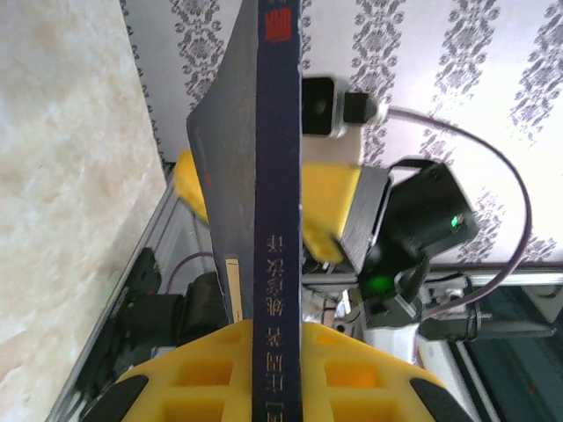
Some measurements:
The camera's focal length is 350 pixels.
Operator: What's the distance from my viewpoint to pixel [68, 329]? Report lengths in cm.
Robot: 31.0 cm.
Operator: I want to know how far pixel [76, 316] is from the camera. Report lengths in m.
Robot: Estimated at 0.322 m.
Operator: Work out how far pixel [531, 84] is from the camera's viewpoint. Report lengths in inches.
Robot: Close to 21.9 in.
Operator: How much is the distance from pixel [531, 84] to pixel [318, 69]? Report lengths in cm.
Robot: Approximately 34.9 cm.
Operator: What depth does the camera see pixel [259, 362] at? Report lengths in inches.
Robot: 2.4 in.
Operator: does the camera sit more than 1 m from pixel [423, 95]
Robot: no
